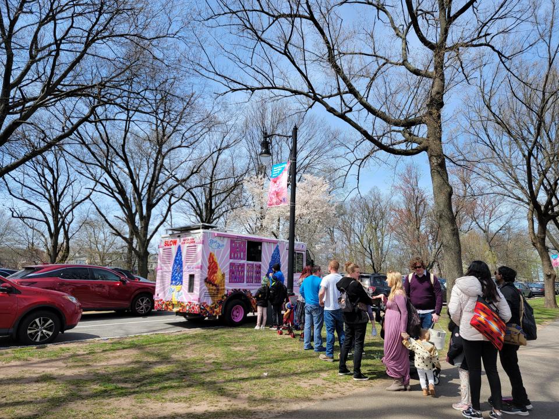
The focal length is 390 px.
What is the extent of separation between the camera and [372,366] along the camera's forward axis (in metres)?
6.88

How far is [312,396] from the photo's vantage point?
17.1 feet

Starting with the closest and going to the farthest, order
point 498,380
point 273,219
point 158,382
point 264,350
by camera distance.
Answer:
point 498,380, point 158,382, point 264,350, point 273,219

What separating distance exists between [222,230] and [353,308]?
255 inches

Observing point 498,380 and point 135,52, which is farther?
point 135,52

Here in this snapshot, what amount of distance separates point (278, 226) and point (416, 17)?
2258 cm

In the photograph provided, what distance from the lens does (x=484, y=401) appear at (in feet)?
17.1

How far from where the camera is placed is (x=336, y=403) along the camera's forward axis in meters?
4.95

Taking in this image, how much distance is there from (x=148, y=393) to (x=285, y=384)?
1913 mm

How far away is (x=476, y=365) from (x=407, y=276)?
276 centimetres

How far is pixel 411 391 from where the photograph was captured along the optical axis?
219 inches

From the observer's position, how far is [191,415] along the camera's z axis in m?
4.39

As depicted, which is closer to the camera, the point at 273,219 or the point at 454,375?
the point at 454,375

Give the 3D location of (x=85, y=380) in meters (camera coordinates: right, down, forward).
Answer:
(-2.83, 2.49, 5.68)

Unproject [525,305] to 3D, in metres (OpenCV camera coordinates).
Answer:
(3.28, 1.28, 5.20)

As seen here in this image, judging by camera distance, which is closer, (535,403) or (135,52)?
(535,403)

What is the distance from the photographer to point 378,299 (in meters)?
7.31

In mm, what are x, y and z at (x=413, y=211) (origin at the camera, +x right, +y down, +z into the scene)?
(12371, 188, 35938)

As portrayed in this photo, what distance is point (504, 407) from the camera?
15.9 ft

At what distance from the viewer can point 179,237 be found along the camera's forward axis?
38.6 feet

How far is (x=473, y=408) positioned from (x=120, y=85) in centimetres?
1280

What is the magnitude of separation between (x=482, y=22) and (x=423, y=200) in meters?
25.8

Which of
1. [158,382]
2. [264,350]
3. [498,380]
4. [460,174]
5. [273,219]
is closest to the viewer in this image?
[498,380]
